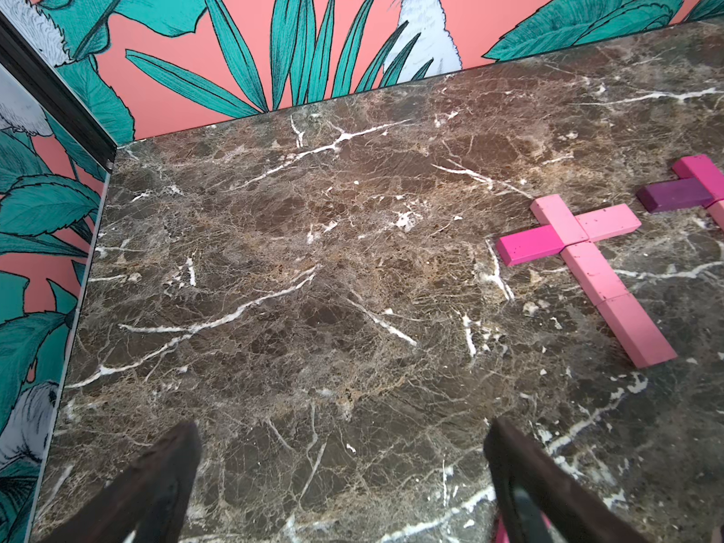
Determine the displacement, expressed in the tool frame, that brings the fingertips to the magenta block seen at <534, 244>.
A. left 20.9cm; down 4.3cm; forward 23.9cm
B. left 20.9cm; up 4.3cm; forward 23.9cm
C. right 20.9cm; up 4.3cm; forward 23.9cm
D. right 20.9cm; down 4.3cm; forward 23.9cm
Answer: D
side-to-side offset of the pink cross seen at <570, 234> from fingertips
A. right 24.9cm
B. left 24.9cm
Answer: A
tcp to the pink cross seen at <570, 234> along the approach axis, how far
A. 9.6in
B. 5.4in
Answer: A
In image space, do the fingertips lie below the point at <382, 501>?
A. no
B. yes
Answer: A
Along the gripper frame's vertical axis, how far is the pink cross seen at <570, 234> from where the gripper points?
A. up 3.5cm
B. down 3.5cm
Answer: B
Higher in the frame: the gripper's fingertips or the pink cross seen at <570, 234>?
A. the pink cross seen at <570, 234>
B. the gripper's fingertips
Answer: A
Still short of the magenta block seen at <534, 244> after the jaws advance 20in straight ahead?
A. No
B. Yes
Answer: A
